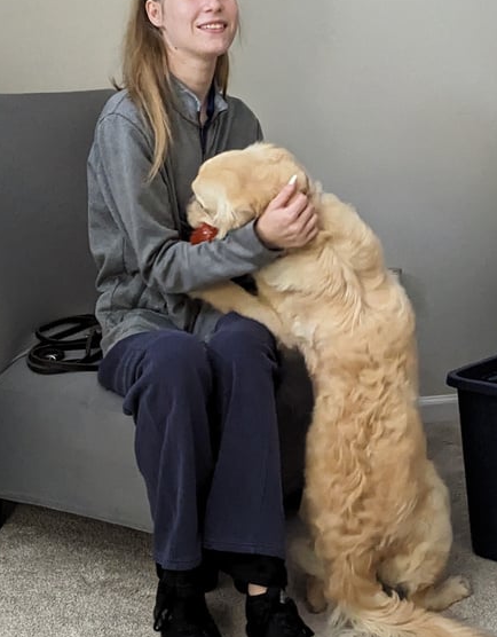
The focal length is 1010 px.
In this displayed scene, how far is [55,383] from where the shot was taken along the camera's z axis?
1863 mm

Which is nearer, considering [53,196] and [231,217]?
[231,217]

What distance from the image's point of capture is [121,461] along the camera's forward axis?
175 cm

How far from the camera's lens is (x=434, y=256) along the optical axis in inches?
105

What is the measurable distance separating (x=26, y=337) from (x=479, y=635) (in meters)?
1.02

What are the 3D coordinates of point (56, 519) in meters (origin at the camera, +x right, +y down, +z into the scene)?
(-0.41, 0.43, 2.15)

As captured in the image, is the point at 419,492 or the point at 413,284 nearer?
the point at 419,492

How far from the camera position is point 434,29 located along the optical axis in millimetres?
2532

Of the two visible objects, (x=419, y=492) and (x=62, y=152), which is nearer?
(x=419, y=492)

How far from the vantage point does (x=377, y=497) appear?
1.63 meters

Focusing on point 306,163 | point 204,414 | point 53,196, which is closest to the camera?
point 204,414

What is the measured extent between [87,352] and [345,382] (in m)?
0.54

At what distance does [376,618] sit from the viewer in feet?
5.46

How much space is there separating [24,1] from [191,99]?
0.63m

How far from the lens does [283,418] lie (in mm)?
1814

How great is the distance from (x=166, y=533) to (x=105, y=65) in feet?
3.93

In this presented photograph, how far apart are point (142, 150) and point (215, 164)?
0.67 feet

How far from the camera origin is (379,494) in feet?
5.35

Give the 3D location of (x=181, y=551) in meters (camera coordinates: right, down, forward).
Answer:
(-0.11, 0.37, 1.59)

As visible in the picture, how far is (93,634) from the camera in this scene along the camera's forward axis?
1.70 m

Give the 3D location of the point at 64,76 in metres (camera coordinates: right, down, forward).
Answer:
(-0.42, -0.56, 2.33)

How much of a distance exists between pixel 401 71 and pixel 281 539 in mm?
1379

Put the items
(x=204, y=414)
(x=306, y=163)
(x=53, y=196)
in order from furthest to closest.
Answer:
(x=306, y=163) > (x=53, y=196) > (x=204, y=414)
